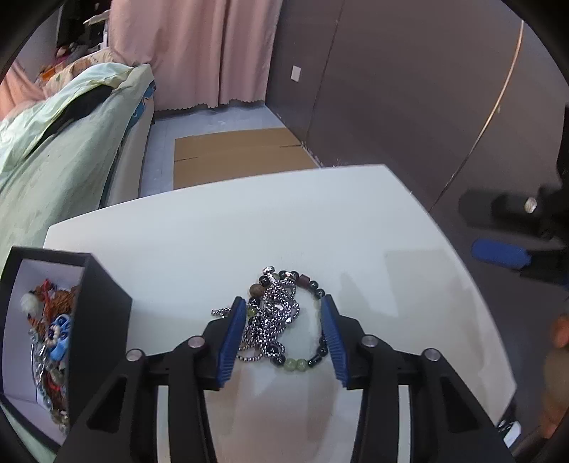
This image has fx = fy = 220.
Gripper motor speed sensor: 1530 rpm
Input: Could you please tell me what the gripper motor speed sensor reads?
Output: 1530 rpm
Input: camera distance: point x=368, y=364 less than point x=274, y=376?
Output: Yes
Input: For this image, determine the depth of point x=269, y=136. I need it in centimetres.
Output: Roughly 116.3 cm from the viewpoint.
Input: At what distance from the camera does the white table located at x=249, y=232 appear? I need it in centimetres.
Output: The camera is 18.1 cm from the white table located at x=249, y=232.
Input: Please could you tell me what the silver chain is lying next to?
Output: The silver chain is lying next to a string of dark and green beads.
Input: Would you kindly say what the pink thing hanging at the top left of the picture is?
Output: It is a curtain.
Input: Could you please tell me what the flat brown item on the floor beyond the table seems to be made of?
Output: Cardboard
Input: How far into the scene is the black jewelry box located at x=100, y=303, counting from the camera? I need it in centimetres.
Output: Roughly 8.5 cm from the viewpoint.
